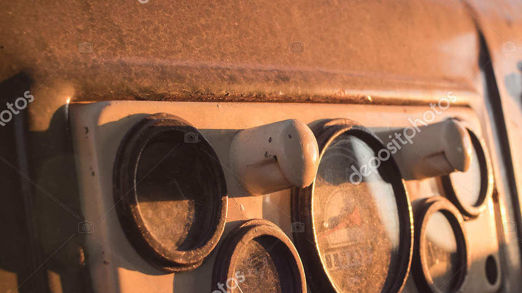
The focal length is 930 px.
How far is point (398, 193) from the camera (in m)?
0.534
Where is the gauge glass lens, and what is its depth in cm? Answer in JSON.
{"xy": [355, 220], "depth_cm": 51.2}
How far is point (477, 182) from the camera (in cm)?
61.7
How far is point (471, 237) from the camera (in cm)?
59.2
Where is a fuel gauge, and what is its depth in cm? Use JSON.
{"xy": [260, 291], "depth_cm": 45.4}
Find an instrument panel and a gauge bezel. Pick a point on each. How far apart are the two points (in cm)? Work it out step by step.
Instrument panel: at (276, 235), depth ≈ 45.5 cm
Gauge bezel: at (312, 241), depth ≈ 47.3 cm
Offset in the image plane ≈ 1.7 cm
Depth offset = 47.3 - 45.5 = 1.8 cm
Straight-line distance = √(offset in the image plane² + depth offset²) = √(1.7² + 1.8²) = 2.5 cm
